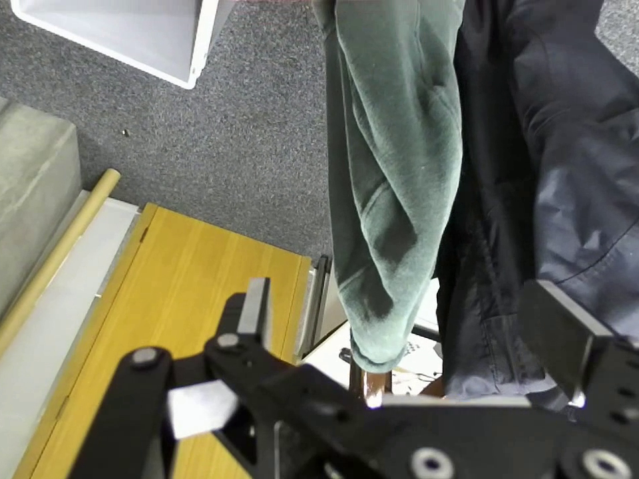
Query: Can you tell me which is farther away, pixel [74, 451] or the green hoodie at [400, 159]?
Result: Pixel [74, 451]
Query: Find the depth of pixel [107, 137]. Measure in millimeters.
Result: Approx. 2284 millimeters
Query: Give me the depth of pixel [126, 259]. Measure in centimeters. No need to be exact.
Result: Approx. 239 centimeters
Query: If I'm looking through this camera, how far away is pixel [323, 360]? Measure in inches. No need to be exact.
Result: Approx. 81 inches
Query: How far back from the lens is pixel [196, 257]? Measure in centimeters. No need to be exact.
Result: Approx. 251 centimeters
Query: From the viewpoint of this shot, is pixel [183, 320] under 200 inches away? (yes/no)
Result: Yes
